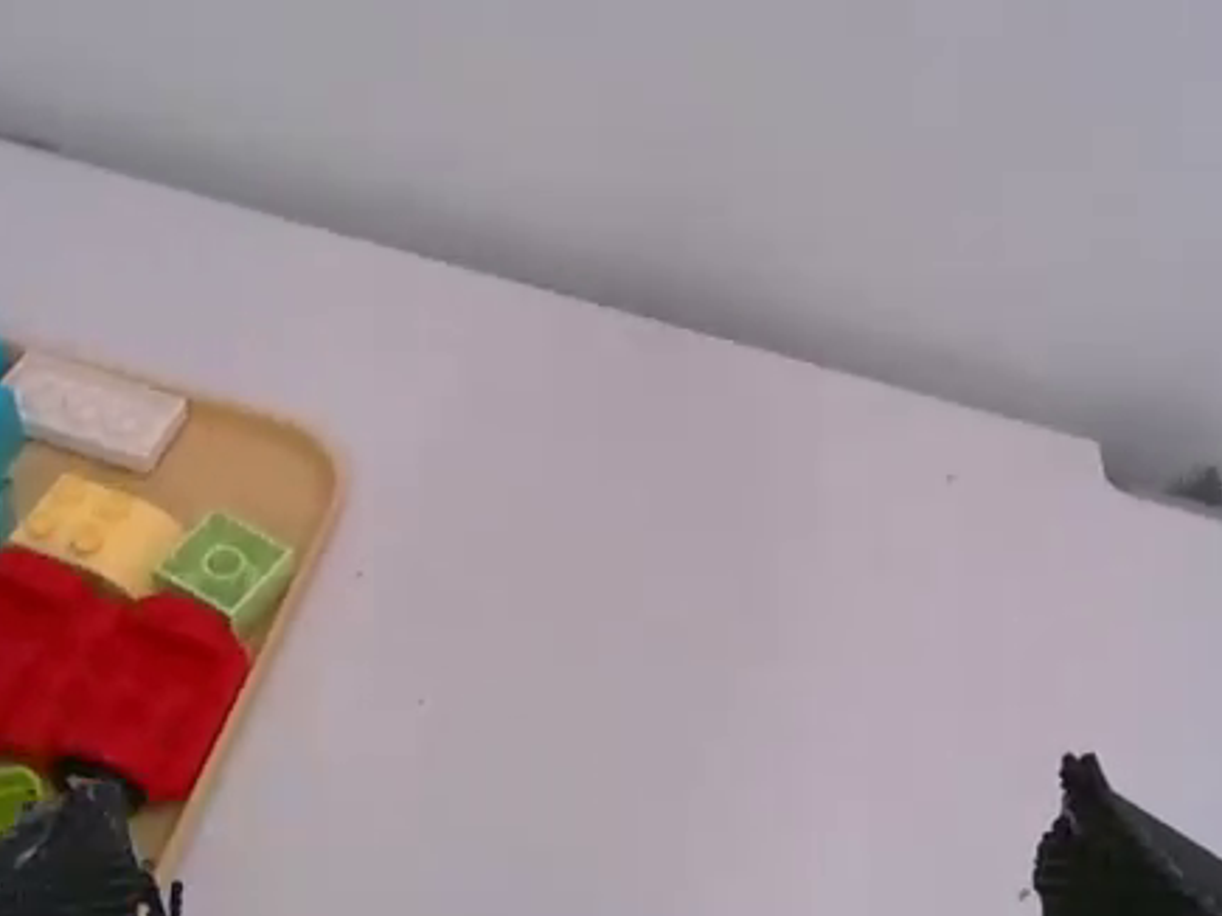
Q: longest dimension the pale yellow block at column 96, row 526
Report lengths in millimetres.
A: 44 millimetres.
